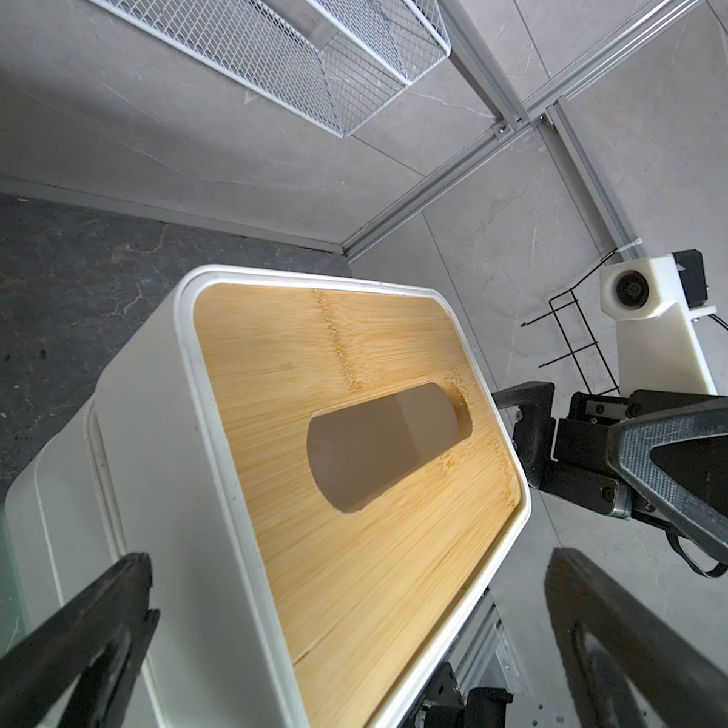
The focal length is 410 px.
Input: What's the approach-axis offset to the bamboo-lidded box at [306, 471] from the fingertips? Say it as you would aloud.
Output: three centimetres
